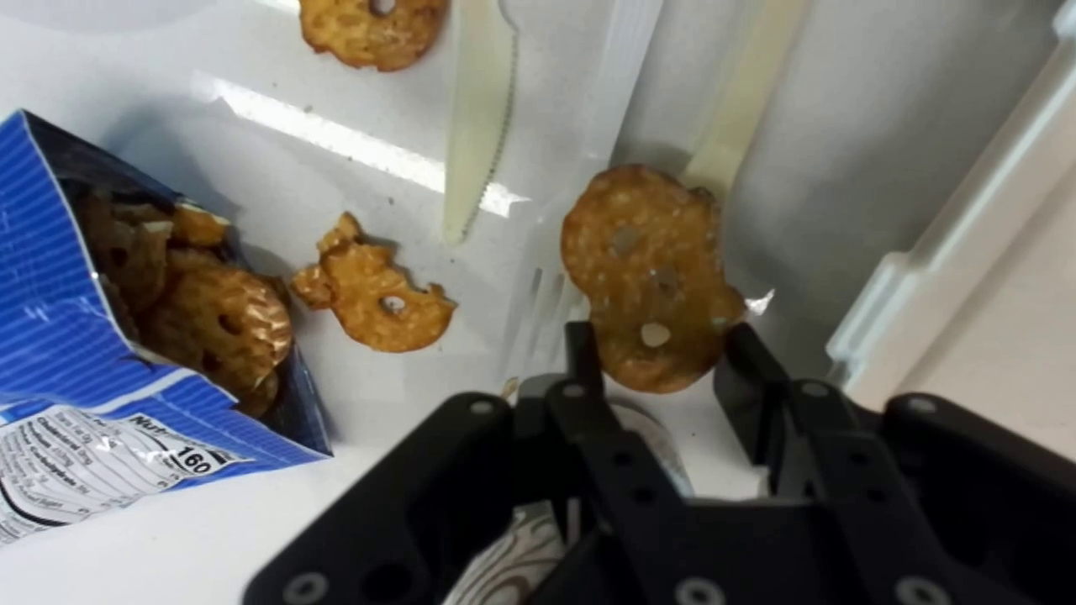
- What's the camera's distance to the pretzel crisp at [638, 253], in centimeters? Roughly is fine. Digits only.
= 16
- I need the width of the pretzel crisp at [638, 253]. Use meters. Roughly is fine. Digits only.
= 0.04
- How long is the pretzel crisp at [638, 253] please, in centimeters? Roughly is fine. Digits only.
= 6
